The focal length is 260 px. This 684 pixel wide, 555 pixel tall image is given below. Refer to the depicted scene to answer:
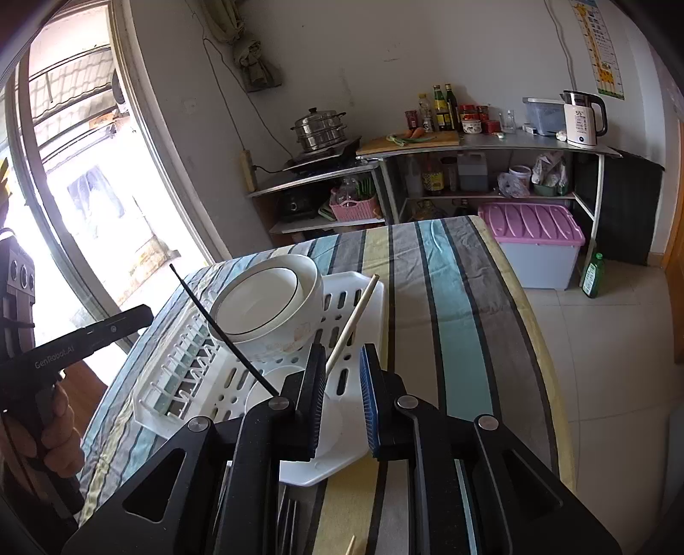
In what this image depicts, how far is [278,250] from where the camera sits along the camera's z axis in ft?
1.858

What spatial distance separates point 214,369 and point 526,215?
1.369 m

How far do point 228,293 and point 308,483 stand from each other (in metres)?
0.262

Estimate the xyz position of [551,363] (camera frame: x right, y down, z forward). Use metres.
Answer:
(0.215, 0.079, 0.196)

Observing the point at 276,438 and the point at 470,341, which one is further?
the point at 470,341

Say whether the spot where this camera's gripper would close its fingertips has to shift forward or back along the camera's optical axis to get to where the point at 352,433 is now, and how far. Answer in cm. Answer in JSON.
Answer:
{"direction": "forward", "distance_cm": 7.5}

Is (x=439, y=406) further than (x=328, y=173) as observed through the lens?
No

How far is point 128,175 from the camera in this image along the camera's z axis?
6.300 feet

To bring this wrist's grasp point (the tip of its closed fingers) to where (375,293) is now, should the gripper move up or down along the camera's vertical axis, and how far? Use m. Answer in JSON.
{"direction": "up", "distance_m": 0.027}

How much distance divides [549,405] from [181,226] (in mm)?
1510

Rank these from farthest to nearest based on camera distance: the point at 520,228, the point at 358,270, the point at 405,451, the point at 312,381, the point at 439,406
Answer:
the point at 520,228
the point at 358,270
the point at 439,406
the point at 312,381
the point at 405,451

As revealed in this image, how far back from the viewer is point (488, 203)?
119.9 centimetres

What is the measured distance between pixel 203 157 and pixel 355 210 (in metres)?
0.793

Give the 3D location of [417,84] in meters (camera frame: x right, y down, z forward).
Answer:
(0.406, -1.062, 1.034)

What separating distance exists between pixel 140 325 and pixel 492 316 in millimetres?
351

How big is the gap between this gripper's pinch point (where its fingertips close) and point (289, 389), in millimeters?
45

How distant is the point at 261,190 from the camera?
4.123 feet

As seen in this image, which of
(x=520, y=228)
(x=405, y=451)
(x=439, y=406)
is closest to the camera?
(x=405, y=451)

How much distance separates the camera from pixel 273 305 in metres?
0.333

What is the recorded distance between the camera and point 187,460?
0.165 ft

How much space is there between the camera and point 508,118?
0.888 meters

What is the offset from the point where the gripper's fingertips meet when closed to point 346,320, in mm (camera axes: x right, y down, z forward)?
(6, 7, 202)

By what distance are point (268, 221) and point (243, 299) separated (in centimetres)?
123.0

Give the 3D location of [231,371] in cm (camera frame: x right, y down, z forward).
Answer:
(-14.8, 11.5, 32.4)

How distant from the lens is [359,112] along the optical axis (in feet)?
4.121

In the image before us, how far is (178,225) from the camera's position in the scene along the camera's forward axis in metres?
1.196

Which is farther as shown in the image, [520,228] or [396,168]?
[396,168]
